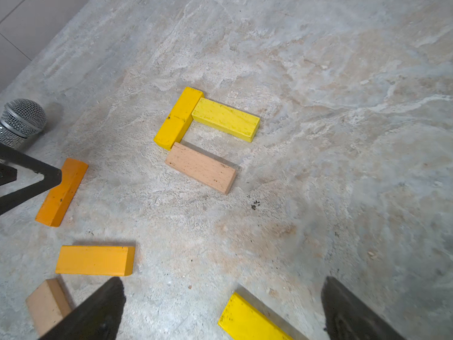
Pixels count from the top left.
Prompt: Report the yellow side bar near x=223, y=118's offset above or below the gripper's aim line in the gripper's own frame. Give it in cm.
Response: Up by 2.3 cm.

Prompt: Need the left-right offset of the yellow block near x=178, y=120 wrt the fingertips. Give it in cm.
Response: Left by 5.9 cm.

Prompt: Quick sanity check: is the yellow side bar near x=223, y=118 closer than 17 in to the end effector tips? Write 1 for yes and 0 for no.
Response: 1

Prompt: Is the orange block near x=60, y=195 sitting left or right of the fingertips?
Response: Left.

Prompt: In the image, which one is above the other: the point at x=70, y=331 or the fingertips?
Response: The fingertips.

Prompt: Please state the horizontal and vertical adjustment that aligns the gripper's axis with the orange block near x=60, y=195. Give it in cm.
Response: Left by 22.1 cm; down by 6.7 cm.

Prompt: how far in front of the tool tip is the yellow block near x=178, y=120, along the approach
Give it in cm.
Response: 22.0 cm.

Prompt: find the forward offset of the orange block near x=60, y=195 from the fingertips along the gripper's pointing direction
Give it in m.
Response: 0.171 m.

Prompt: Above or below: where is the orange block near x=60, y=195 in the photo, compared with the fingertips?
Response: Above.

